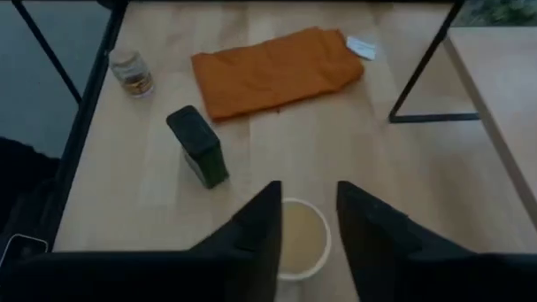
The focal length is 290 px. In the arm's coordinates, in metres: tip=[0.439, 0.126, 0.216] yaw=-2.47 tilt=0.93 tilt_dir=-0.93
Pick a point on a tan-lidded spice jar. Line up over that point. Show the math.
Tan-lidded spice jar: pixel (127, 65)
Where the gripper would land: (291, 254)
Gap right in the picture ≈ -0.195 m
Gap up in the picture ≈ 0.225 m
Picture right, in the arm's axes = (cos(yaw), sin(yaw)) = (cos(-2.47), sin(-2.47)) = (-0.783, -0.622)
Picture up, in the arm's axes = (-sin(yaw), cos(yaw)) = (0.622, -0.783)
Move = gap right × picture right + gap up × picture up = -0.195 × (-0.783, -0.622) + 0.225 × (0.622, -0.783) = (0.293, -0.055) m
New position = tip + move = (0.439, 0.126) + (0.293, -0.055) = (0.732, 0.071) m
Length of the move = √(0.293² + (-0.055)²) = 0.298 m
Lined up already (within 0.02 m)? 0.298 ≥ 0.02, so no
